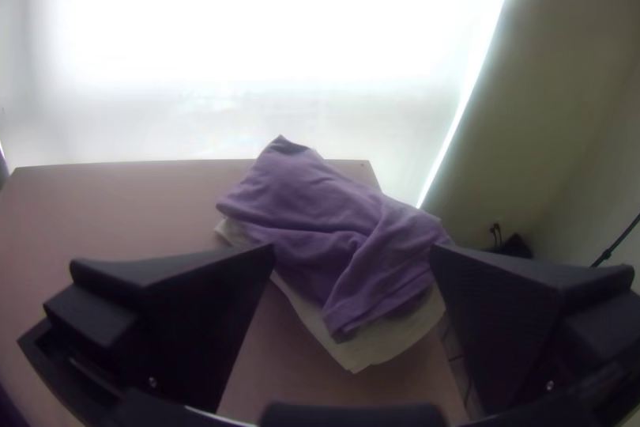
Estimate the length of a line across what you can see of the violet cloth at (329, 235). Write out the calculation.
True span ≈ 15.3 cm
Edge pixels: (283, 278), (378, 191)
Apparent span = sqrt((378 - 283)^2 + (278 - 191)^2) = 129 px
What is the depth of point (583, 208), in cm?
108.1
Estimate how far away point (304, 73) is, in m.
0.611
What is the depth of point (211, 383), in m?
0.057
